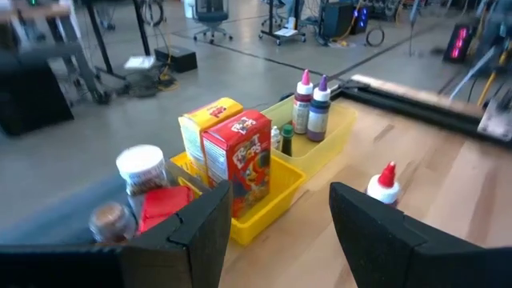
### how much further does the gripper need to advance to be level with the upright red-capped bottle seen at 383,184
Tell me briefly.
About 4.9 inches along the axis.

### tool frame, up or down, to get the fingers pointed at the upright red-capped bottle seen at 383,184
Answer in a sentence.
It's down.

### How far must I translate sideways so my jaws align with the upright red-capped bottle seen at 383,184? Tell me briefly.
4.3 inches to the right, roughly.

